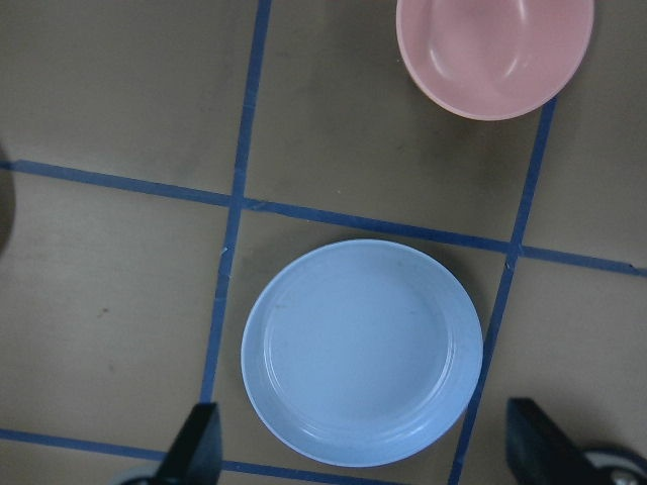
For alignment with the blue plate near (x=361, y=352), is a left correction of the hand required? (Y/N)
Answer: N.
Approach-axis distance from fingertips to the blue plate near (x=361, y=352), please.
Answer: Roughly 24.7 cm ahead of the tips.
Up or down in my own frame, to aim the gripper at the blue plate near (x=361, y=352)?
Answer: Shift down.
